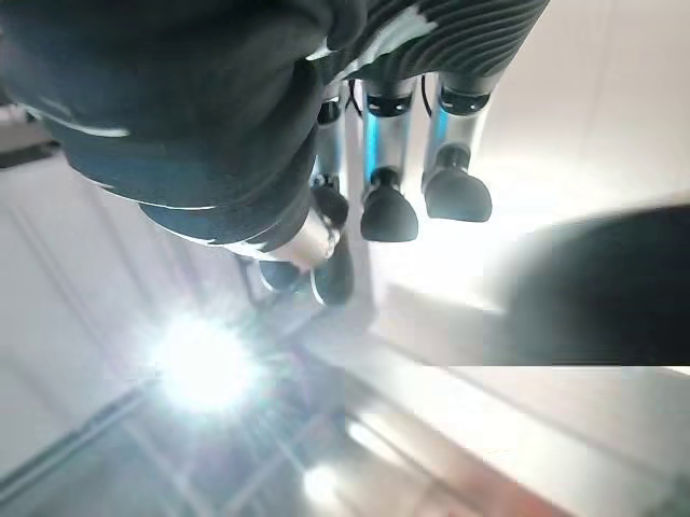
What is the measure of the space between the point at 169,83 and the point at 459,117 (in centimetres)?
11.9

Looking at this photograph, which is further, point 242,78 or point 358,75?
point 358,75

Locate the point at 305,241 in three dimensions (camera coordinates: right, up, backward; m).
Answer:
(-0.008, 0.011, -0.108)

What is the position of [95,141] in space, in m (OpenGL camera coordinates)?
(-0.037, 0.021, -0.054)

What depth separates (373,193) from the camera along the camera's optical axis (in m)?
0.148

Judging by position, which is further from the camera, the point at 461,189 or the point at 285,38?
the point at 461,189

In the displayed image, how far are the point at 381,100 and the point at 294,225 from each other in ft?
0.212

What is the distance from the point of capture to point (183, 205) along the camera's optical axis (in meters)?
0.067

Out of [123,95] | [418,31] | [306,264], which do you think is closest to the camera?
[123,95]

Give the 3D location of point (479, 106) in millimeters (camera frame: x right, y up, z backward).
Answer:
(55, 63, -127)

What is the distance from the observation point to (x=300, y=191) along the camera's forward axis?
3.36 inches

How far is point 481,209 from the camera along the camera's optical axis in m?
0.141

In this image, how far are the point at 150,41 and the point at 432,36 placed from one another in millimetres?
70

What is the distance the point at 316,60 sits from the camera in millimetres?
78

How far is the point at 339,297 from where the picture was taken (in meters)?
0.150

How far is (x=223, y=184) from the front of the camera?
0.063 metres

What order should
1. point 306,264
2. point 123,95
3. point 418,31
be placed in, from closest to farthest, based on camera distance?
point 123,95 → point 418,31 → point 306,264

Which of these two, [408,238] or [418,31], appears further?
[408,238]

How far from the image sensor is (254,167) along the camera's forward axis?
63 mm

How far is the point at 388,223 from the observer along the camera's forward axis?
138 millimetres

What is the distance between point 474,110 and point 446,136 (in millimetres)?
16

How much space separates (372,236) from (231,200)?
0.080m
